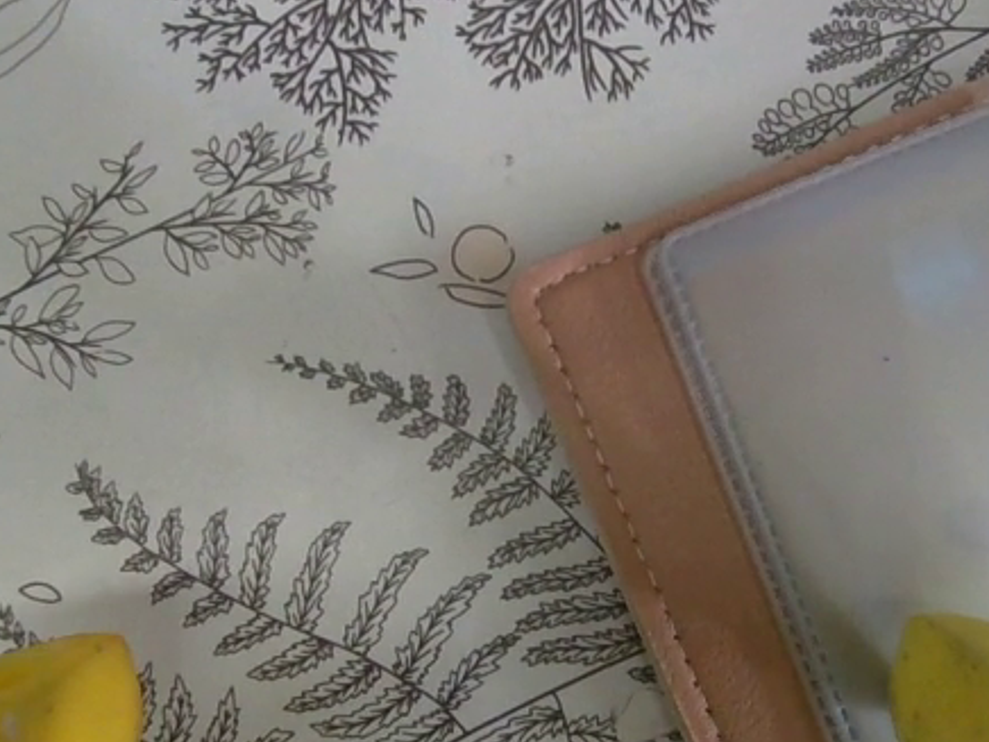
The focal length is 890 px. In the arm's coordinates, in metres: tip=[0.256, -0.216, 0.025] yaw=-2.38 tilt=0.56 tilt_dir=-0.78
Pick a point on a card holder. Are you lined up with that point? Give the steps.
Card holder: pixel (892, 380)
Where the gripper would land: (514, 646)
Gap right in the picture: about 0.044 m
Gap up in the picture: about 0.030 m
Picture right, in the arm's axes = (cos(yaw), sin(yaw)) = (cos(-2.38), sin(-2.38)) = (-0.724, -0.690)
Picture up, in the arm's axes = (-sin(yaw), cos(yaw)) = (0.690, -0.724)
Move = gap right * picture right + gap up * picture up = 0.044 * (-0.724, -0.690) + 0.030 * (0.690, -0.724) = (-0.011, -0.052) m
Goal = tip + move = (0.256, -0.216) + (-0.011, -0.052) = (0.245, -0.268) m
Distance to move = sqrt((-0.011)^2 + (-0.052)^2) = 0.053 m
Lined up (within 0.02 m)? 0.053 >= 0.02, so no
